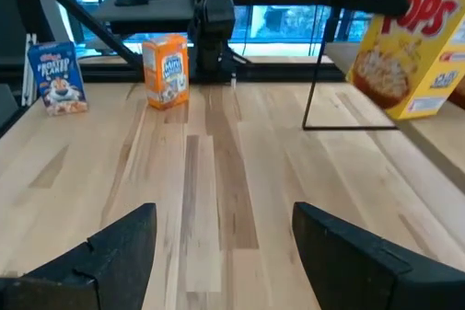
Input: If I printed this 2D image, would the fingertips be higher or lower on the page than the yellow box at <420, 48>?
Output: Lower.
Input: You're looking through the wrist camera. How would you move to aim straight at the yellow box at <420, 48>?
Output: Right by 0.154 m, then up by 0.058 m.
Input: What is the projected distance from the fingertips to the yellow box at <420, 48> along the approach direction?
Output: 0.142 m.
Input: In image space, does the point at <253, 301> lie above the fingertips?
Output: No.
